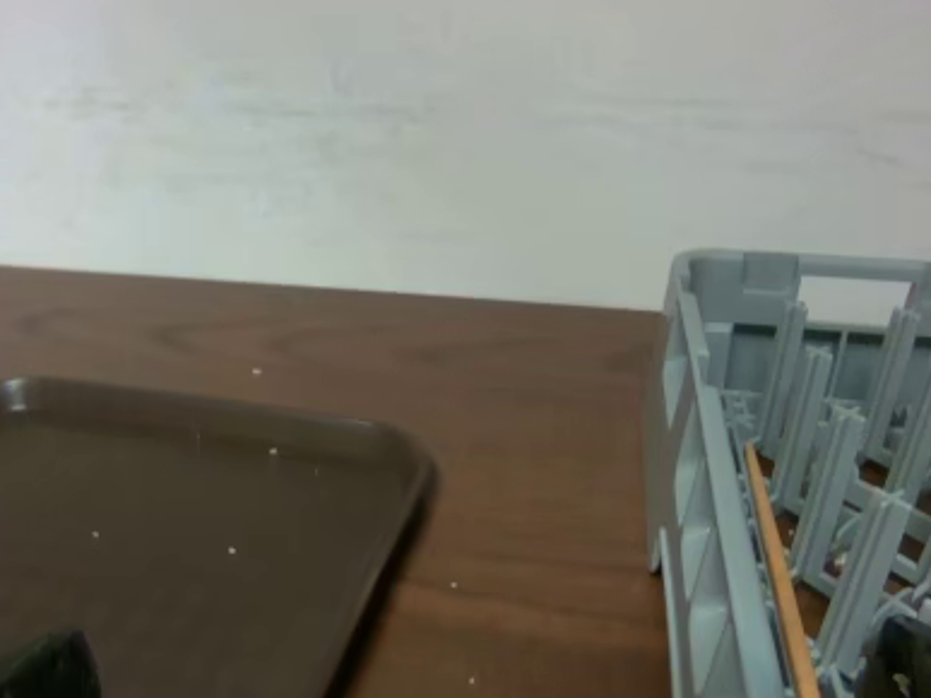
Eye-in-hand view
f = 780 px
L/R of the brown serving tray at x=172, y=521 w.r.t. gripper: left
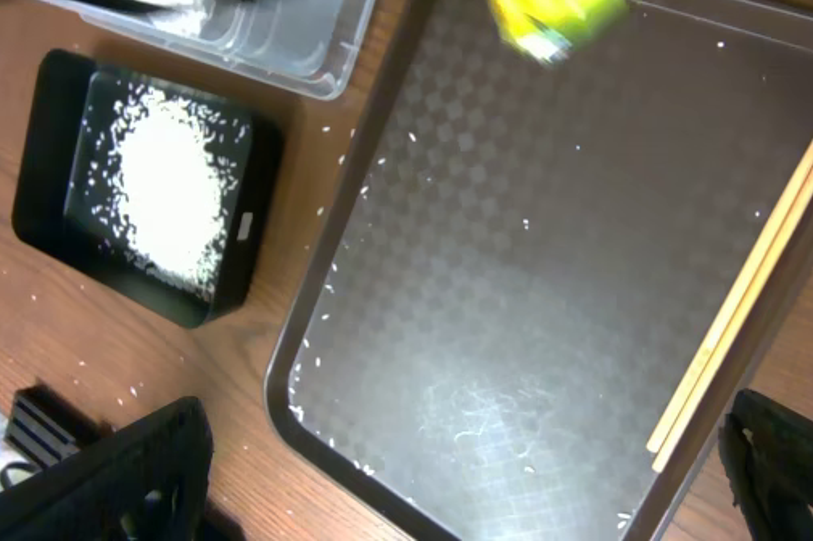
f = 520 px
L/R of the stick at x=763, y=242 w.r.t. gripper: right
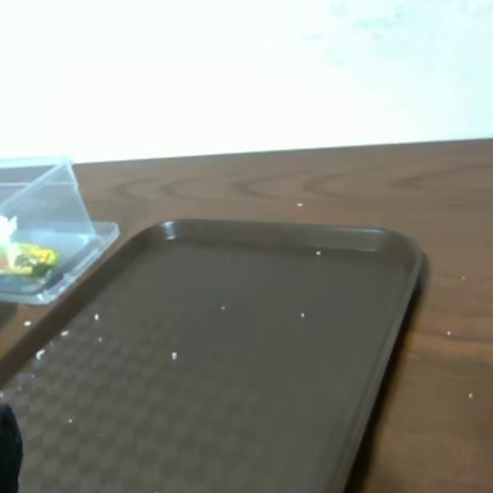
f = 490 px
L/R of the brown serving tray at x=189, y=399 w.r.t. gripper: left
